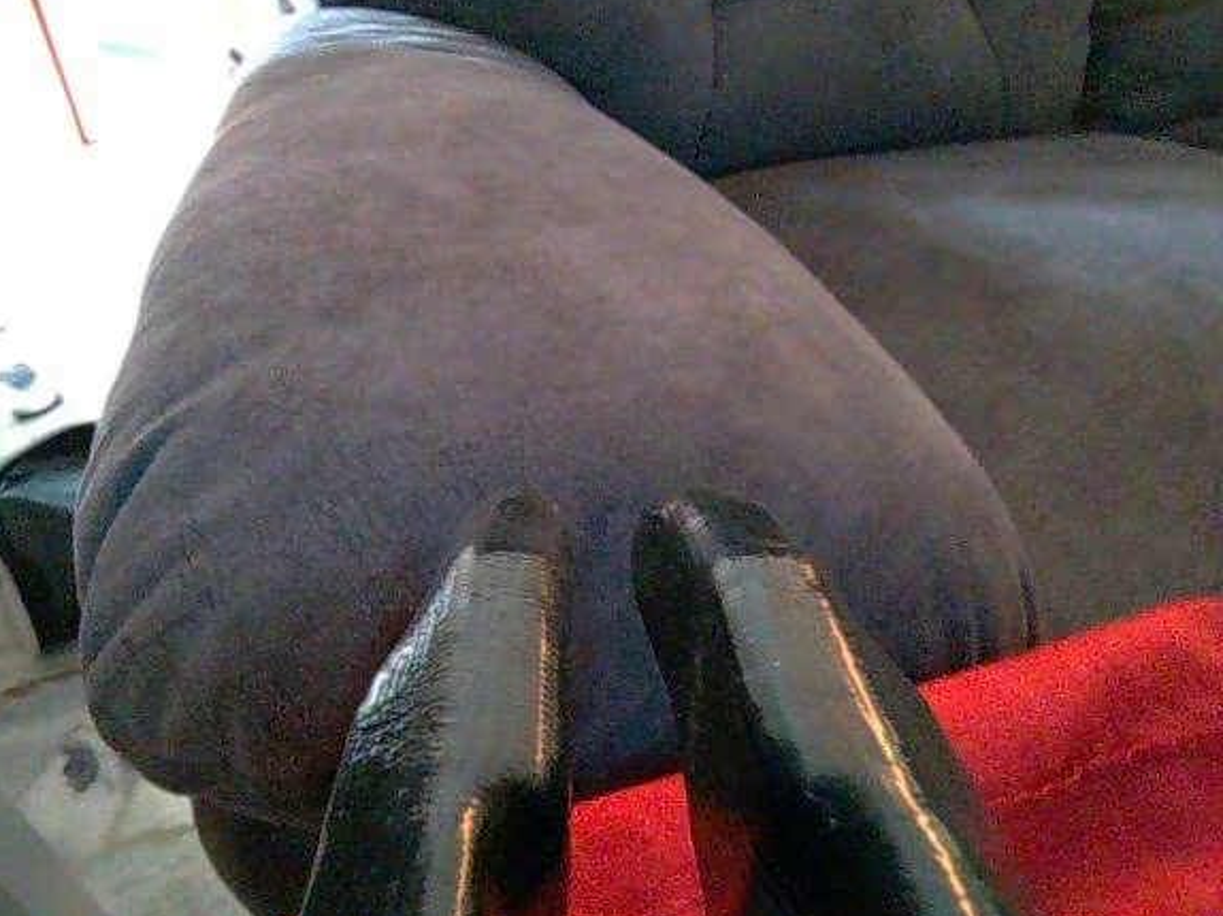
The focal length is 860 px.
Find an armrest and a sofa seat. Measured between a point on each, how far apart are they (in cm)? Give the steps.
Armrest: pixel (435, 295), depth ≈ 21.5 cm
Sofa seat: pixel (1040, 275), depth ≈ 47.1 cm
Gap across the image ≈ 30.8 cm
Depth gap = 47.1 − 21.5 = 25.6 cm
Total distance = √(gap across the image² + depth gap²) = √(30.8² + 25.6²) = 40.0 cm
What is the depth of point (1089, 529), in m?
0.34
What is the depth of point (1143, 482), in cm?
35.7
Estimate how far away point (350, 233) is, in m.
0.24
